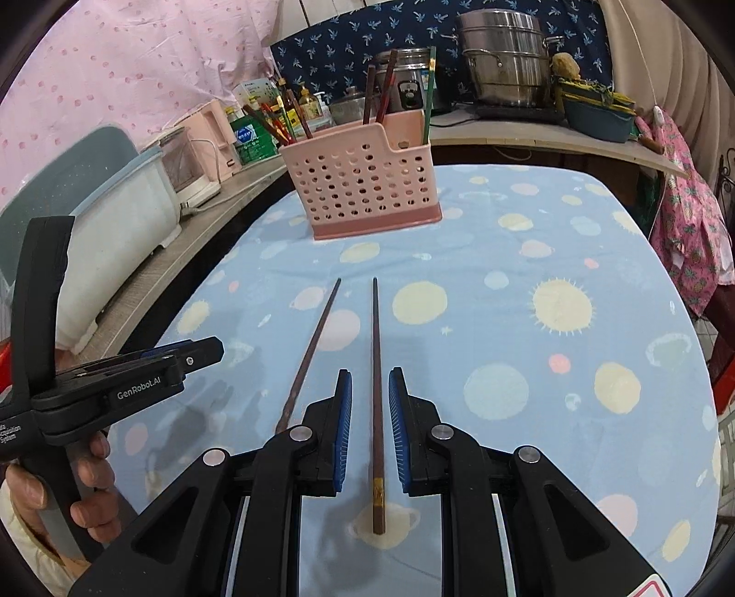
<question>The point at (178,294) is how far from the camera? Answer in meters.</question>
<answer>0.415 meters.</answer>
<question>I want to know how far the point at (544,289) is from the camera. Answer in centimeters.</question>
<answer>23.5 centimeters.</answer>
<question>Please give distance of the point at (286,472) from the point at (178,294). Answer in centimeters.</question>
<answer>47.5 centimeters.</answer>
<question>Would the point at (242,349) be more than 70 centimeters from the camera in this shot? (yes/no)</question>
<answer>No.</answer>
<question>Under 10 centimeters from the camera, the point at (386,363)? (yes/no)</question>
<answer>No.</answer>
